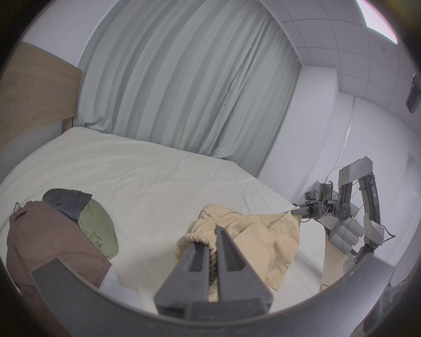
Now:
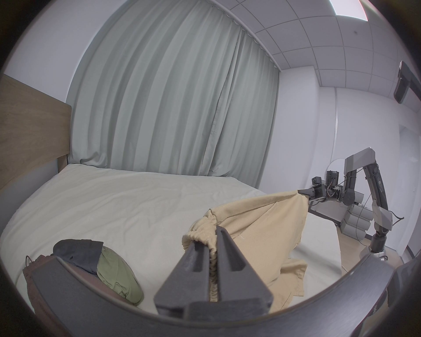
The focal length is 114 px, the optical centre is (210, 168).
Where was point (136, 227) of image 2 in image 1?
[128, 187]
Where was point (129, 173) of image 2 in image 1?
[131, 141]
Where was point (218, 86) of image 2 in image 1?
[234, 68]
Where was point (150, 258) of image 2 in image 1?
[134, 217]
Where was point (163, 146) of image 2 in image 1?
[168, 118]
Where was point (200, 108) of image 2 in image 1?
[212, 87]
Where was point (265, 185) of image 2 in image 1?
[265, 177]
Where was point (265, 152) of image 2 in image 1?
[271, 144]
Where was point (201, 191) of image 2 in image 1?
[199, 167]
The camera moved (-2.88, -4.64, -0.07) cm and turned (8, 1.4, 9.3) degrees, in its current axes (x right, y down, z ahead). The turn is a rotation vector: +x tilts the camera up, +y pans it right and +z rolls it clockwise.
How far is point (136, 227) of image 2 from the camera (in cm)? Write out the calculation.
Match in image 1: (128, 187)
Lens distortion: too large to triangulate
Depth by eye ≈ 35.0 cm
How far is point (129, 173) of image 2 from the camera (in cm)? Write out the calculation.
Match in image 1: (131, 141)
Lens distortion: too large to triangulate
Depth by eye ≈ 84.3 cm
